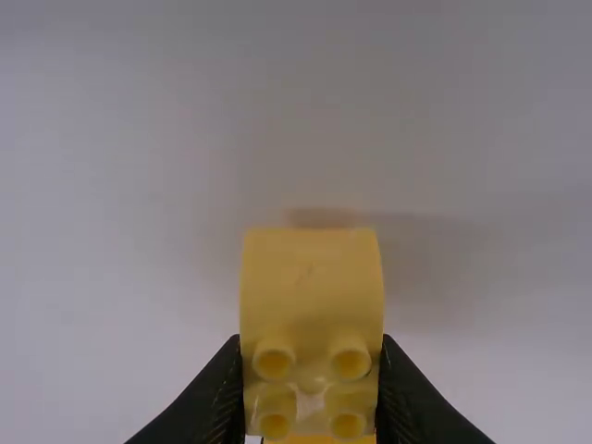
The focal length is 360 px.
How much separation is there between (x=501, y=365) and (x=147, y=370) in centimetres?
13.5

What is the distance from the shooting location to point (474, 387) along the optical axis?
0.13 metres

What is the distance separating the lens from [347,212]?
9.8 cm

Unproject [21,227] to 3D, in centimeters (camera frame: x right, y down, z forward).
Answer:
(-8.7, 0.0, 11.0)

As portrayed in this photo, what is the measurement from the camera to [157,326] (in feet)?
0.43

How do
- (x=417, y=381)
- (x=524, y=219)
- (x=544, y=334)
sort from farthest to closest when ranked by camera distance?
(x=544, y=334) → (x=524, y=219) → (x=417, y=381)

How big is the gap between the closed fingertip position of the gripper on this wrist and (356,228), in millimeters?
37

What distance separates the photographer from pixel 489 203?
0.09 metres

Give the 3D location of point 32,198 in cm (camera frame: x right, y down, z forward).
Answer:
(-7.9, -0.8, 10.4)

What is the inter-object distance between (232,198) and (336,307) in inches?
1.63

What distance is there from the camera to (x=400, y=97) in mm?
81

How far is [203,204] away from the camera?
0.10 meters

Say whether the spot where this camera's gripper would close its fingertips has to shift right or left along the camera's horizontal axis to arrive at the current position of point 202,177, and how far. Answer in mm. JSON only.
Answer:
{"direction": "left", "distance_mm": 27}

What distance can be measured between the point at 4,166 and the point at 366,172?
99mm

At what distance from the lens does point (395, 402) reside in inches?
2.65

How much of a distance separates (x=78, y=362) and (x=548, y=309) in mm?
174

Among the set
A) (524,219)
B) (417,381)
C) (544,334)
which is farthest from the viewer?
(544,334)

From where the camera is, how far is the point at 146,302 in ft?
0.40

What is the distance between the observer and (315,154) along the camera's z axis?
0.09m

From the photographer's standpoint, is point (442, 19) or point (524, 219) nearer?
point (442, 19)

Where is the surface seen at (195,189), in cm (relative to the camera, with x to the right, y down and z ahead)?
(-2.9, -1.0, 9.8)

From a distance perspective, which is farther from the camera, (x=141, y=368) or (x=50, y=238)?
(x=141, y=368)

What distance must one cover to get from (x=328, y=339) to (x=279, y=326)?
0.037 feet

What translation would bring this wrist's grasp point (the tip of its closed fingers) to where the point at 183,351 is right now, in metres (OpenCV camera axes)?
(-0.046, 0.013, 0.041)

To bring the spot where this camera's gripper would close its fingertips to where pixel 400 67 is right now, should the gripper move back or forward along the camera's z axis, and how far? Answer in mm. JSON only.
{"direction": "back", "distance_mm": 17}

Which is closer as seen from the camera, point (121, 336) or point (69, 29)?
point (69, 29)

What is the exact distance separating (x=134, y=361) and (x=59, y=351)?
0.03 metres
